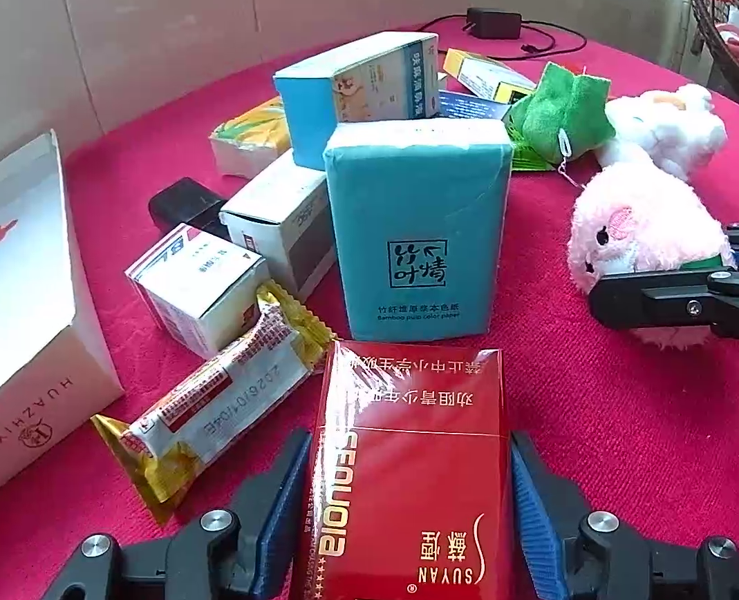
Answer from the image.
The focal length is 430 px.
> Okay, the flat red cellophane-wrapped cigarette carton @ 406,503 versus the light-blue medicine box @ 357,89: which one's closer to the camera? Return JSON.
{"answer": "flat red cellophane-wrapped cigarette carton"}
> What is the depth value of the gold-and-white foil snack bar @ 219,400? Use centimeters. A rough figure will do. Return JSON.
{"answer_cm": 12}
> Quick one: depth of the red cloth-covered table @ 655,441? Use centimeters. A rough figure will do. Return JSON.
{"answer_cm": 12}
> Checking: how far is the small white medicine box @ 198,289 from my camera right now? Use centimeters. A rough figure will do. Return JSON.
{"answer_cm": 13}
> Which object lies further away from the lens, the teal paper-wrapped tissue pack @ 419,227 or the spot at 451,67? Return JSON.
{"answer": "spot at 451,67"}
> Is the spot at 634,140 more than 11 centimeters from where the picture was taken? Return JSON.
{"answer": true}
